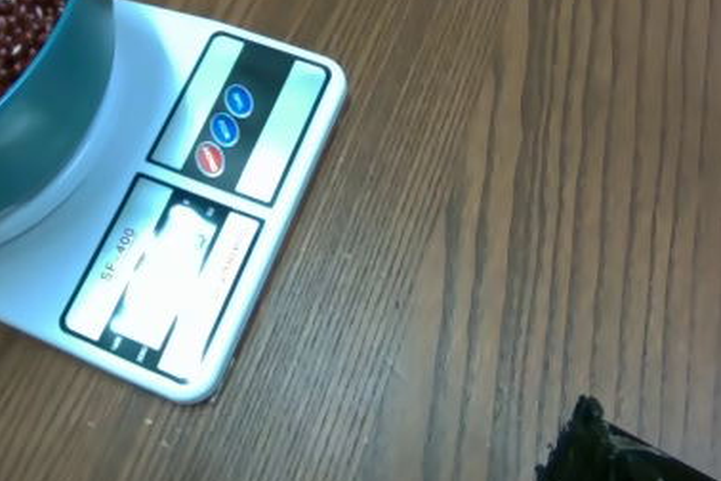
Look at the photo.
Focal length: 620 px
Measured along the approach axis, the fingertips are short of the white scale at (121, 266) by 135 millimeters.
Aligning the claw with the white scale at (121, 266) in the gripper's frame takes 58 millimeters left and 45 millimeters down.
